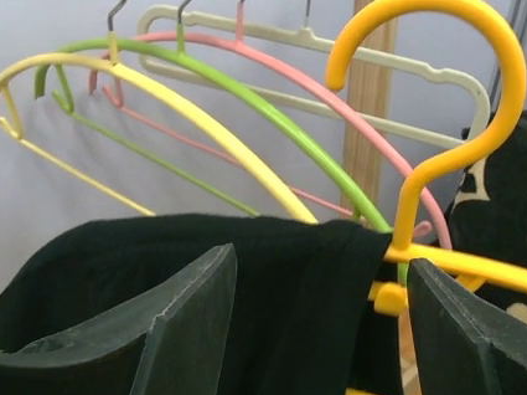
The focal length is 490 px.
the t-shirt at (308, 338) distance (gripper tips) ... 51 mm
